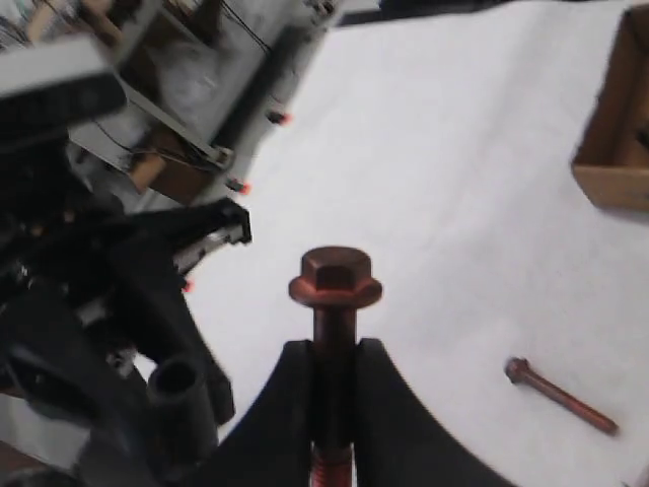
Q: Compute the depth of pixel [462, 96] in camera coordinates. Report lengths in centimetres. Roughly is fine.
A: 61 centimetres, roughly.
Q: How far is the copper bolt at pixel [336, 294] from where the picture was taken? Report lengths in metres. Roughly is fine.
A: It's about 0.10 metres away.
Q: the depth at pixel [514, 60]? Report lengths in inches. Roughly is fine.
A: The depth is 23 inches.
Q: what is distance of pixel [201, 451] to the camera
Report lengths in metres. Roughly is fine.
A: It's roughly 0.14 metres from the lens.
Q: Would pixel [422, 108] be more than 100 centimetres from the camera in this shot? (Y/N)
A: N.
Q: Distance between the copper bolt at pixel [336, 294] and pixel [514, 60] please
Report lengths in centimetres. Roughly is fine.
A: Approximately 56 centimetres.
